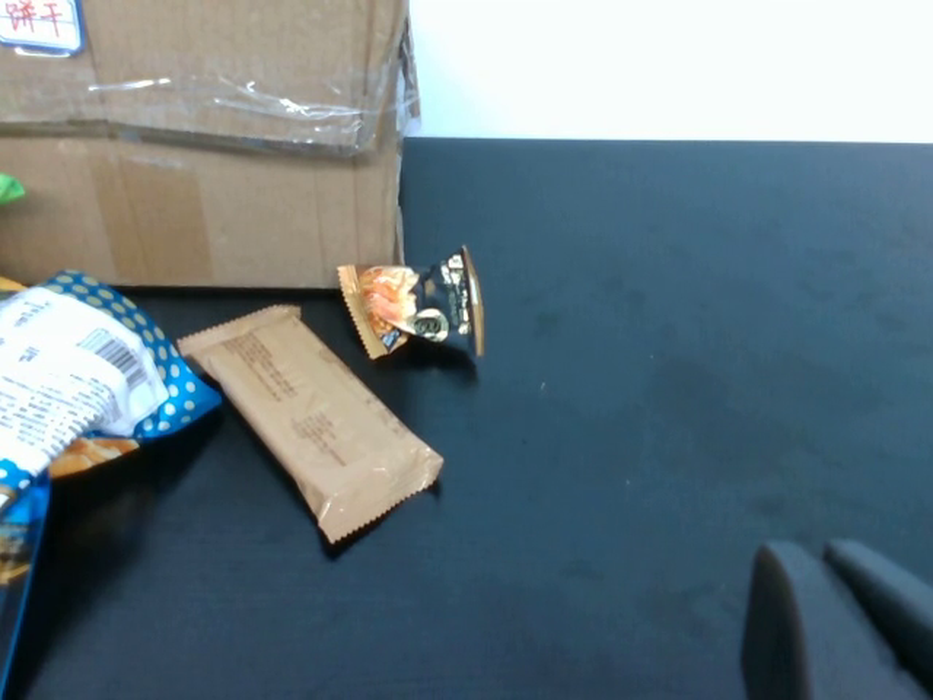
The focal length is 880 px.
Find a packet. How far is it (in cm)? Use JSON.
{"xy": [352, 455], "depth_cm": 39.3}
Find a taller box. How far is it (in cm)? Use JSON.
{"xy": [190, 142], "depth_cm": 42.7}
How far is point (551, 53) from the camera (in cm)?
62.8
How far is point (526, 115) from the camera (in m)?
0.66
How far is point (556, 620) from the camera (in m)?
0.35
